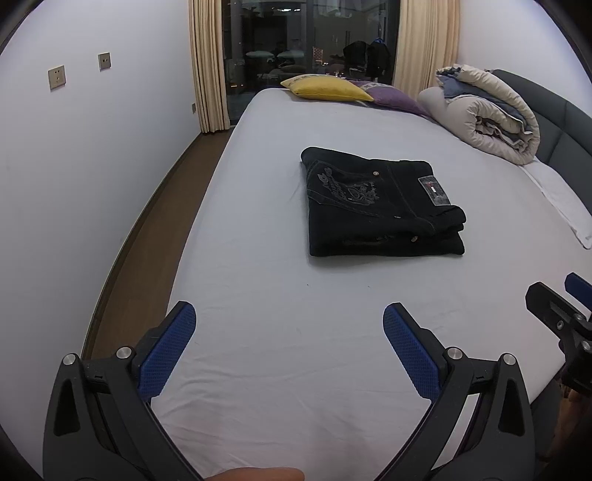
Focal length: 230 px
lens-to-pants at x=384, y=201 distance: 33.7 centimetres
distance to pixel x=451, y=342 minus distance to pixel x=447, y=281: -6.2 centimetres
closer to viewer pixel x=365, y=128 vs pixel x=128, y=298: Pixel x=365, y=128
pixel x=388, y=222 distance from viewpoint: 29.4 centimetres
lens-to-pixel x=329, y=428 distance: 13.7 centimetres
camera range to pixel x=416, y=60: 162.7 centimetres
